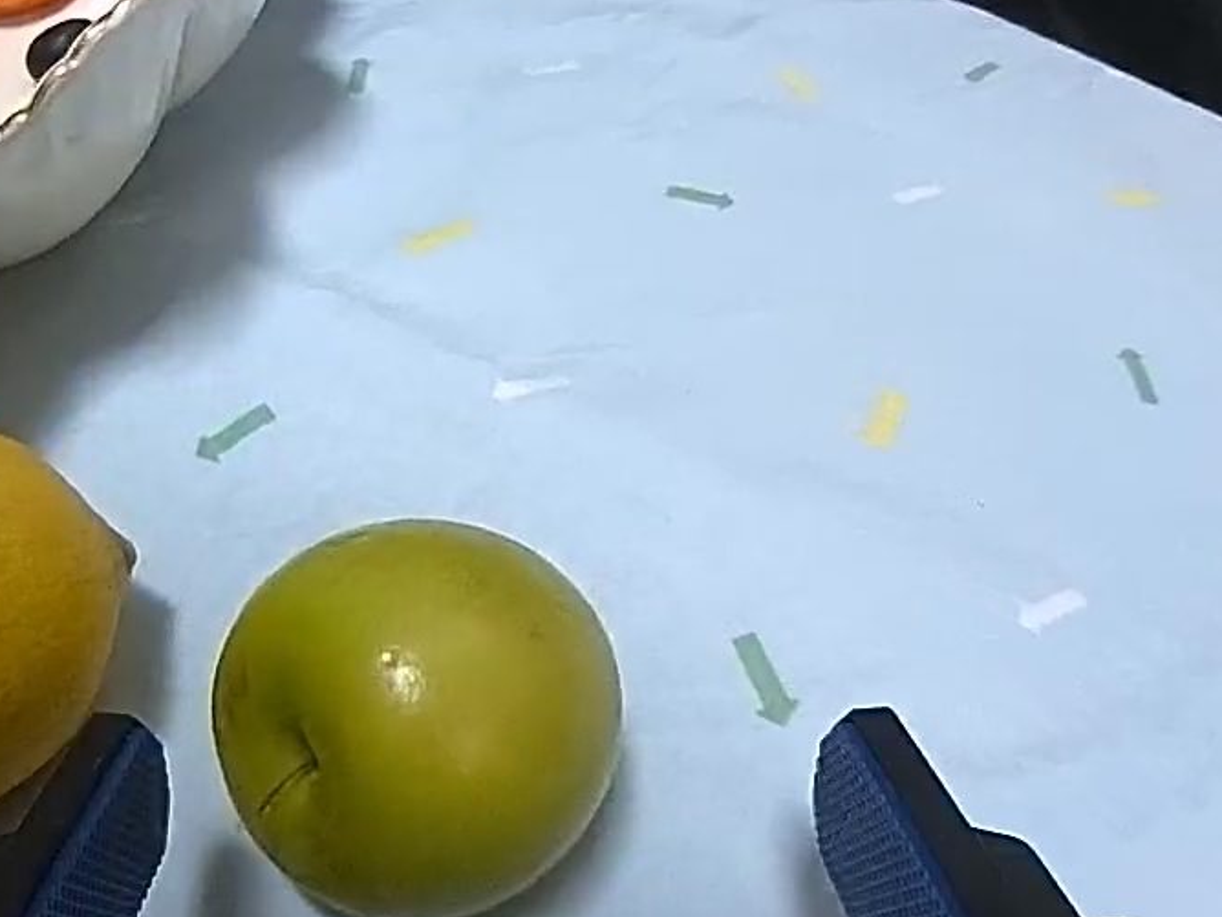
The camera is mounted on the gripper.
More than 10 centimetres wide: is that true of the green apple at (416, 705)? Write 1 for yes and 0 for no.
0
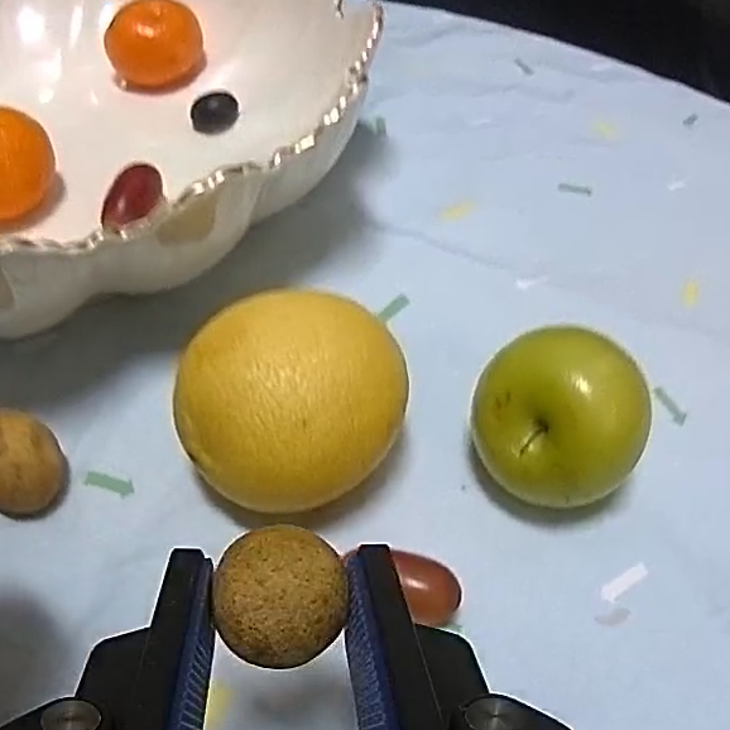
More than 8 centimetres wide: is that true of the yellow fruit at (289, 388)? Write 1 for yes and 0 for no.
0
